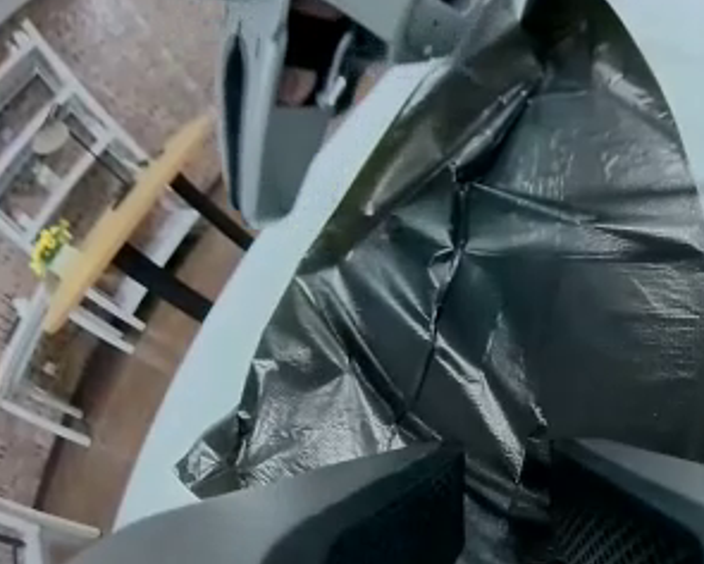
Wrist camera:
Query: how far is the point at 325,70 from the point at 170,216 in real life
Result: 3445 millimetres
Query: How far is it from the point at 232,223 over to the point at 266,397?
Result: 1567 millimetres
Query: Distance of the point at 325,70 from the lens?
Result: 152 millimetres
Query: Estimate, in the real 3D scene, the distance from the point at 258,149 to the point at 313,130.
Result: 26 millimetres
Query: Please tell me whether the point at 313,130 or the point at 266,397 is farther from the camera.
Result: The point at 266,397
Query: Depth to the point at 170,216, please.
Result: 3194 millimetres
